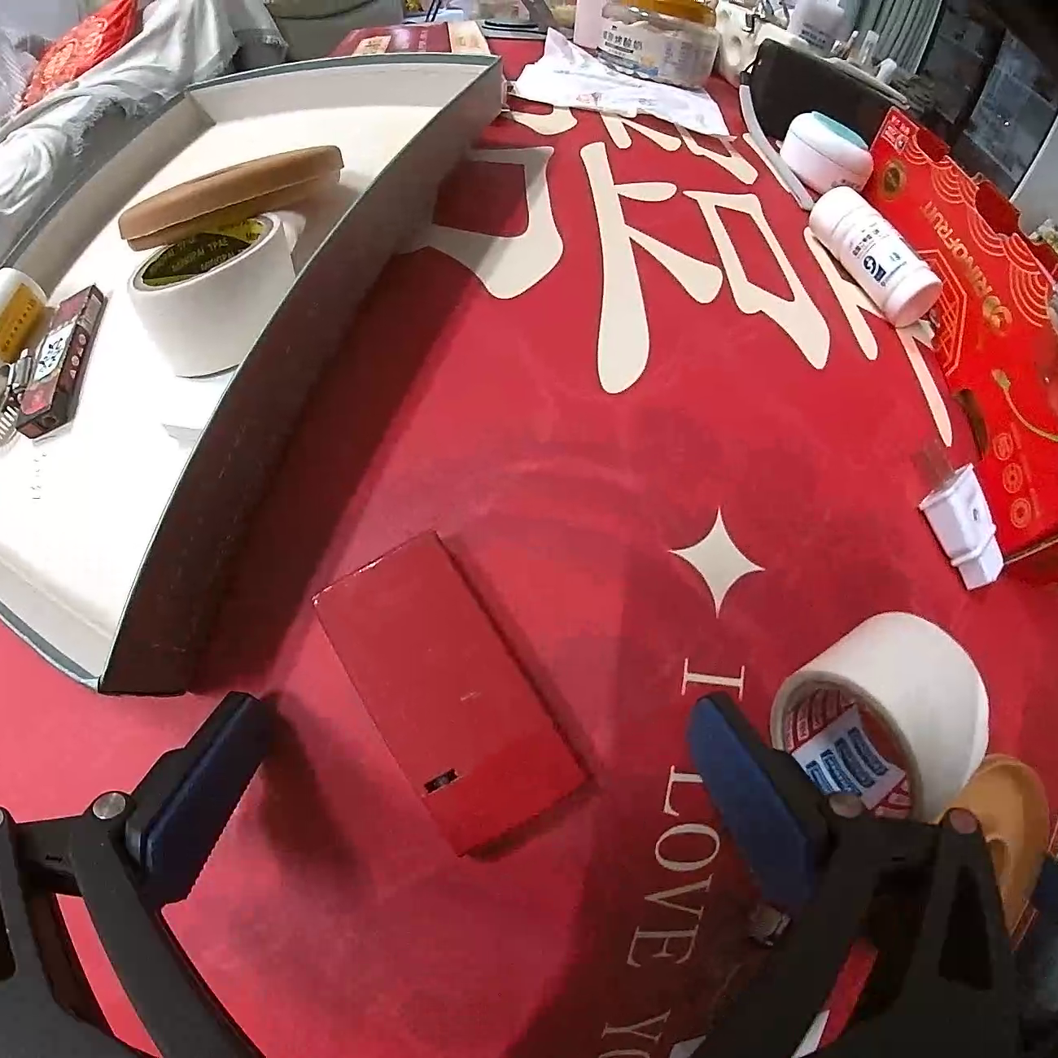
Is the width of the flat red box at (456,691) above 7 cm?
no
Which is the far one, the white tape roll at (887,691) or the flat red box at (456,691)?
flat red box
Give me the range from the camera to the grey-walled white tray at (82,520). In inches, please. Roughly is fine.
5
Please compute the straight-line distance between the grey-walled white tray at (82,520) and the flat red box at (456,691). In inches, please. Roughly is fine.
5
